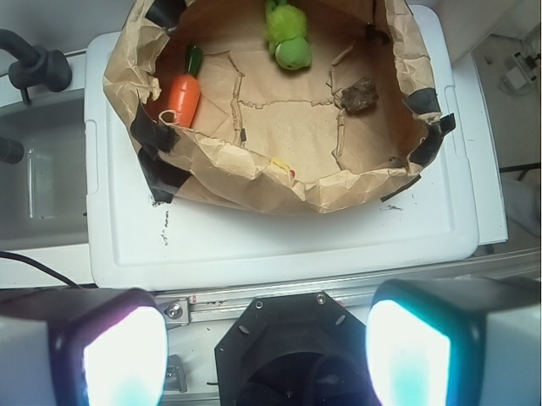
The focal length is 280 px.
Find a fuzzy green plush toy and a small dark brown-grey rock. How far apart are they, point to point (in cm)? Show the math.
Fuzzy green plush toy: pixel (288, 38), depth ≈ 27.2 cm
Small dark brown-grey rock: pixel (361, 96), depth ≈ 27.6 cm
Offset in the image plane ≈ 9.3 cm
Depth offset = 27.6 − 27.2 = 0.4 cm
Total distance = √(offset in the image plane² + depth offset²) = √(9.3² + 0.4²) = 9.3 cm
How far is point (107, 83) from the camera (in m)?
0.213
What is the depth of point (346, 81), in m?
0.300
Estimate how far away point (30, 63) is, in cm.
27.6
